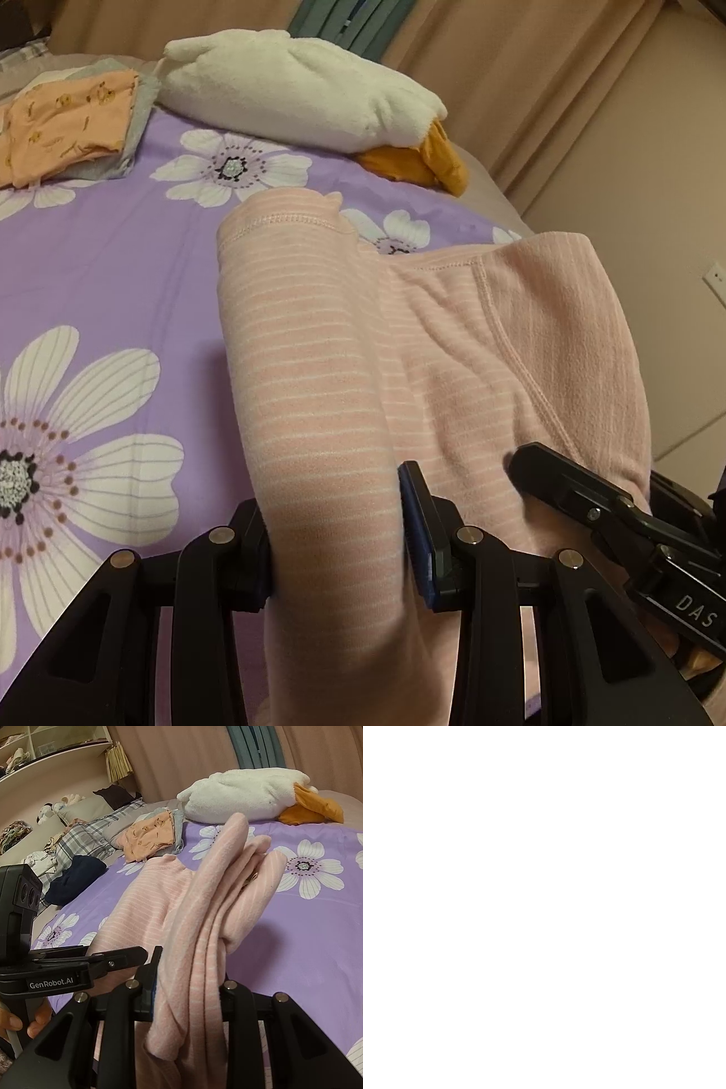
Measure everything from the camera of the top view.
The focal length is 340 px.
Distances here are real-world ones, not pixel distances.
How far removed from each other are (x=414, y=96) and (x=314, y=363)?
562 mm

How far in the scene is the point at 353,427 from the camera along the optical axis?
9.3cm

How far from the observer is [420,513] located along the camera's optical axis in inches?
3.36

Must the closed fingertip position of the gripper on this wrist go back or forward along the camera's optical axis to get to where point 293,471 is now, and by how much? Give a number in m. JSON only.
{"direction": "back", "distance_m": 0.046}

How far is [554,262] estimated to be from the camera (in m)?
0.146

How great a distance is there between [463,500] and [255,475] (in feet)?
0.248

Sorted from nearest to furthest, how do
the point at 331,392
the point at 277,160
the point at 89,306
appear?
the point at 331,392
the point at 89,306
the point at 277,160

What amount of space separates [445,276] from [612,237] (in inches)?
51.83

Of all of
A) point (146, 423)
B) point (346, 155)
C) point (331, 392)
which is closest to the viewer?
point (331, 392)

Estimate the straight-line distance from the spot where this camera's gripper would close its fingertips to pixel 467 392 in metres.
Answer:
0.058

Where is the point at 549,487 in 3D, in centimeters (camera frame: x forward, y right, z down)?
(10.7, 6.9, 4.4)

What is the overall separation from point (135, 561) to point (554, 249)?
8.05 inches

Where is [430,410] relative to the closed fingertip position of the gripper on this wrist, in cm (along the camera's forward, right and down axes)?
(0.7, 3.2, -2.4)

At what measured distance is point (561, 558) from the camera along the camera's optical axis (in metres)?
0.063

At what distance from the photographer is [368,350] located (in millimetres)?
118

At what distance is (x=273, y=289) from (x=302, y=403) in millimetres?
41

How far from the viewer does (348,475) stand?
85 millimetres

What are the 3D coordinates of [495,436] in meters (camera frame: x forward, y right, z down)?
(0.131, 0.054, 0.029)

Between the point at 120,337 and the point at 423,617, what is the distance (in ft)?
0.879

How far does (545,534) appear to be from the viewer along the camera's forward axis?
115 mm

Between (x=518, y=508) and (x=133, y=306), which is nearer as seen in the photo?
(x=518, y=508)

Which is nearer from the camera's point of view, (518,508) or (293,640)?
(293,640)

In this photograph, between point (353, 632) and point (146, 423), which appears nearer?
point (353, 632)

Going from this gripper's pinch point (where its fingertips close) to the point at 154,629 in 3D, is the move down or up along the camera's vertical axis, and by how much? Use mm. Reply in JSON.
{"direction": "down", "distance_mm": 18}

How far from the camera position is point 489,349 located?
0.156 meters

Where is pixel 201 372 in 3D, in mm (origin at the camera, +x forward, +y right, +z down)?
(236, -120, 7)

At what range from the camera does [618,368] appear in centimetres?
11.5
